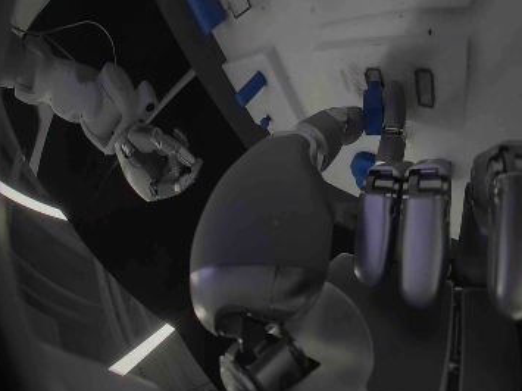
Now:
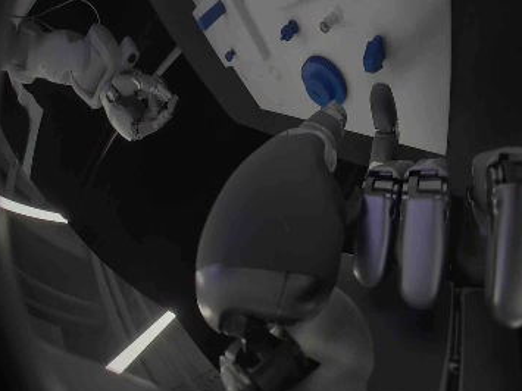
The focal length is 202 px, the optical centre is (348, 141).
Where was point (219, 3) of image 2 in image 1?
[260, 74]
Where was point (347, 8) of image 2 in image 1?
[421, 130]
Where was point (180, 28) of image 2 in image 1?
[204, 68]
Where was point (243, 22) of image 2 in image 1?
[288, 102]
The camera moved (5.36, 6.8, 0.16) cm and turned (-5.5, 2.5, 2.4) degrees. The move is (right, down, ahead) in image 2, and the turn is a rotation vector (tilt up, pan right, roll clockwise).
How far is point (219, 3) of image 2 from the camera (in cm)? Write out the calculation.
Match in image 1: (260, 74)
Lens distortion: too large to triangulate
Estimated depth ≈ 21.1 cm
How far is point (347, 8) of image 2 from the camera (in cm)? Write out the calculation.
Match in image 1: (421, 130)
Lens distortion: too large to triangulate
Estimated depth ≈ 16.2 cm
